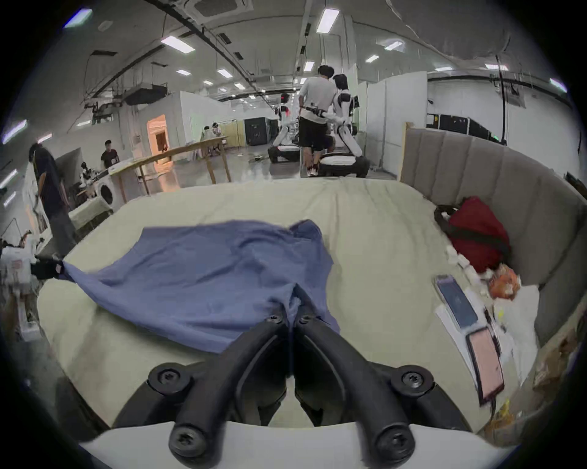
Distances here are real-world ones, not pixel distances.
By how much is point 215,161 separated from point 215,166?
65.3cm

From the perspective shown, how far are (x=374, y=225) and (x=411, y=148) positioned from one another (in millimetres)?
642

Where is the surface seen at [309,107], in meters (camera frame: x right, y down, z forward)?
(0.194, -1.574, 1.781)

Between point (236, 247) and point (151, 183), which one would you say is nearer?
point (236, 247)

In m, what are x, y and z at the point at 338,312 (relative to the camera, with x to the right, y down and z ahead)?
(0.077, 0.132, 0.271)

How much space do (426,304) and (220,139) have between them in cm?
218.6

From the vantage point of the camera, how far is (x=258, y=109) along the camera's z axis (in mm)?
6099

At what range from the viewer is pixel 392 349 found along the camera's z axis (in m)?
0.201

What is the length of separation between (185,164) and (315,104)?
551.8cm

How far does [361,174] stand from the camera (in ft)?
7.230

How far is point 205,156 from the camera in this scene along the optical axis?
1.599 meters

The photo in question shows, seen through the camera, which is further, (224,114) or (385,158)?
(224,114)

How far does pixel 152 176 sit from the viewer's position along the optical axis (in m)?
4.466

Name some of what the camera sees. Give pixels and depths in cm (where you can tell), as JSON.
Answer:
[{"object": "red bag", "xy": [477, 234]}, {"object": "padded headboard", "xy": [509, 178]}, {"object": "cloth", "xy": [207, 273], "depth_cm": 33.4}]

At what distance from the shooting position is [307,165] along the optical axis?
95.94 inches

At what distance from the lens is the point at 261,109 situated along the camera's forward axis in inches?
239.92

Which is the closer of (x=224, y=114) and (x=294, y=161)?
(x=294, y=161)

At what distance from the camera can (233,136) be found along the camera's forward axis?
6.428 m
